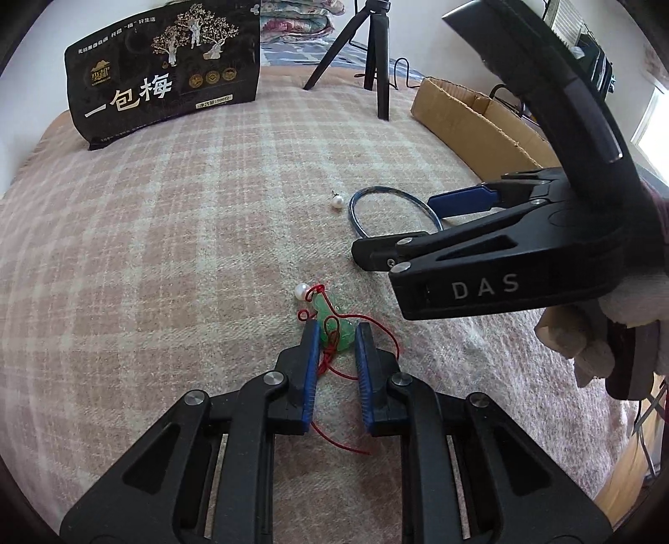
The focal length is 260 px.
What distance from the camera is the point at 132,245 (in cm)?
12.5

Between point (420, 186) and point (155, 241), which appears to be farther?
point (420, 186)

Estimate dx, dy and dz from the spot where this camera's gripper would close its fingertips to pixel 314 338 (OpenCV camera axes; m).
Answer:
(-0.008, -0.004, -0.027)

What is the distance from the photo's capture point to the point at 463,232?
90 millimetres

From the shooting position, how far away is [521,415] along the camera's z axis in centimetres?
10.6

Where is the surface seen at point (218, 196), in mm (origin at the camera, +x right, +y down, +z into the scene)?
(-80, -46, 160)

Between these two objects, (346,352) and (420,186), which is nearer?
(346,352)

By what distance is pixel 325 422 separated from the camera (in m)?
0.096

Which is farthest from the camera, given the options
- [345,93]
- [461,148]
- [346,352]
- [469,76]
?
[469,76]

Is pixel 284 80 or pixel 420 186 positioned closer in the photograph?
pixel 420 186

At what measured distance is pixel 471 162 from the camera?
244 millimetres

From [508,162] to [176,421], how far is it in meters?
0.292

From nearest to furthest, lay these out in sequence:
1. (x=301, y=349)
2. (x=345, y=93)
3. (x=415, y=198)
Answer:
(x=301, y=349) < (x=415, y=198) < (x=345, y=93)

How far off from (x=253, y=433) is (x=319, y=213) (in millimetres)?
135

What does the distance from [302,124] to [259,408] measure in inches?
9.92

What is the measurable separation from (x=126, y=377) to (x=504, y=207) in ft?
0.788

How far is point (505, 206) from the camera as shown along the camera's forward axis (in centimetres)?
14.0

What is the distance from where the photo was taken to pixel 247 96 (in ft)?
0.848

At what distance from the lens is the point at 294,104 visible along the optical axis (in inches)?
10.57

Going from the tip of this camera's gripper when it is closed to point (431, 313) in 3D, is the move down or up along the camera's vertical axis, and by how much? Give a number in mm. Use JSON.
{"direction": "up", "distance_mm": 18}

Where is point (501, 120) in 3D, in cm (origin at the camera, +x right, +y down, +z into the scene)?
(27.8, -23.8, 31.3)

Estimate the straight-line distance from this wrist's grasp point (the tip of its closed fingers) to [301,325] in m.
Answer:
0.019

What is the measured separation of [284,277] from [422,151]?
207 mm

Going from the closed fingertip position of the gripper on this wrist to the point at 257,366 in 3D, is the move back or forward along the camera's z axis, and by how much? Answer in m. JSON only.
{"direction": "back", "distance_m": 0.024}

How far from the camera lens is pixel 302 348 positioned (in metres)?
0.097

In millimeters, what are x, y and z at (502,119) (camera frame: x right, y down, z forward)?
(278, -239, 311)

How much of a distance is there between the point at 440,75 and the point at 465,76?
0.778ft
